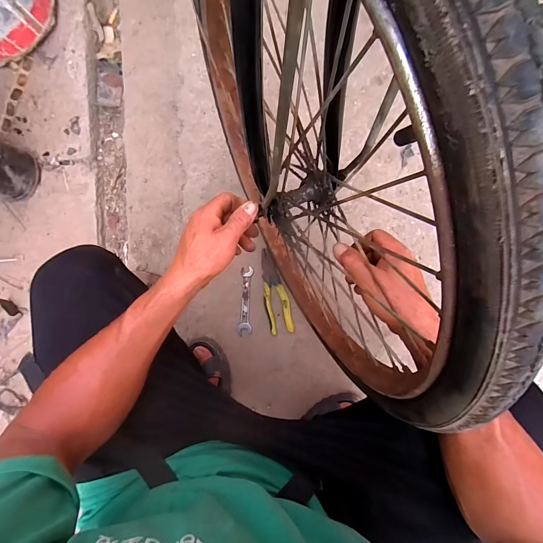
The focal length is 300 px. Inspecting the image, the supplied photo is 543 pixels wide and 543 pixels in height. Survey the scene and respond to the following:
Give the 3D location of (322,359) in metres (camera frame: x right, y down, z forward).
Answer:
(0.116, 0.201, 0.691)

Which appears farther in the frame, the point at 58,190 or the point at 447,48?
the point at 58,190

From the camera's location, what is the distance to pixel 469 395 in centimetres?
19.4

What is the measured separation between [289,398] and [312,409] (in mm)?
58

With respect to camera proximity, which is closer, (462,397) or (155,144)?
(462,397)

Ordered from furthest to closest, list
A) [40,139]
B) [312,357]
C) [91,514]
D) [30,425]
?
[40,139]
[312,357]
[91,514]
[30,425]

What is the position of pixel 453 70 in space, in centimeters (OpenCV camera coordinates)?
(7.1, -7.8, 11.7)

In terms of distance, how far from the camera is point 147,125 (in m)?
0.734

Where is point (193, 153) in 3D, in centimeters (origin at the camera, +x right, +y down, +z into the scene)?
(-18.5, -28.2, 71.6)

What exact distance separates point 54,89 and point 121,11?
0.863 feet

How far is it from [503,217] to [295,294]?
501 mm

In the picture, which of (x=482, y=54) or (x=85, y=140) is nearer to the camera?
(x=482, y=54)

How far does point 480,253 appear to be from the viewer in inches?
5.51

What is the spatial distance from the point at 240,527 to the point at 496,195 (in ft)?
0.947

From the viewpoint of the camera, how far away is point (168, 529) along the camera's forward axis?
0.723 ft

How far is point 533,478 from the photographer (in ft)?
0.904

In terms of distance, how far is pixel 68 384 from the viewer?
0.313 metres

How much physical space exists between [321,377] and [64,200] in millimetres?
772

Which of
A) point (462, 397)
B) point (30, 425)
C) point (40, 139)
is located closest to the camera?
point (462, 397)

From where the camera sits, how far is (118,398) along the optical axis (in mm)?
335

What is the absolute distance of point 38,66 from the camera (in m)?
0.775

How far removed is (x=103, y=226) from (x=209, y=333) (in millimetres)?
393

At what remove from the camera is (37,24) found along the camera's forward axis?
0.714 m
